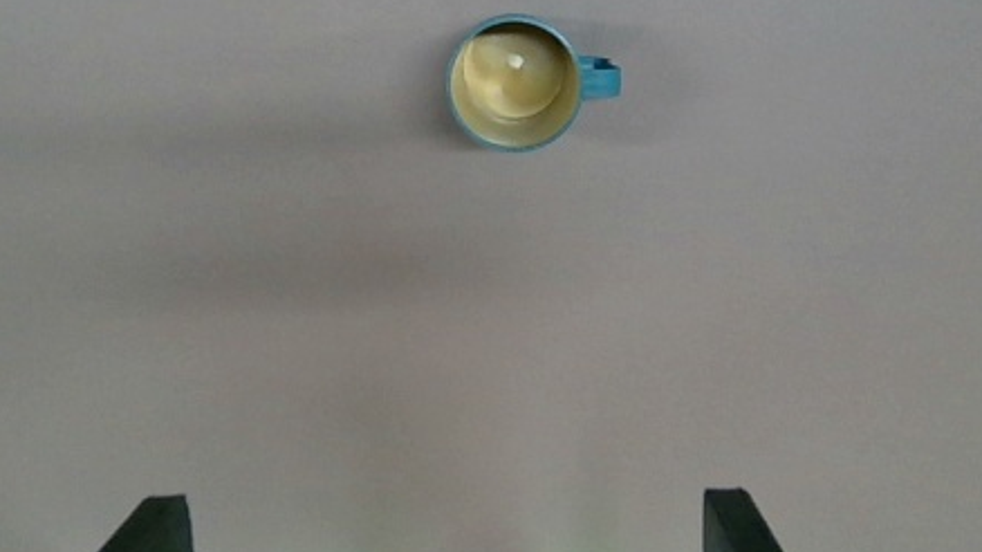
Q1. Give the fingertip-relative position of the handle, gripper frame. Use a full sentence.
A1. Getting the fingertips onto the handle requires moving 7.6cm right, 9.2cm up and 42.6cm forward.

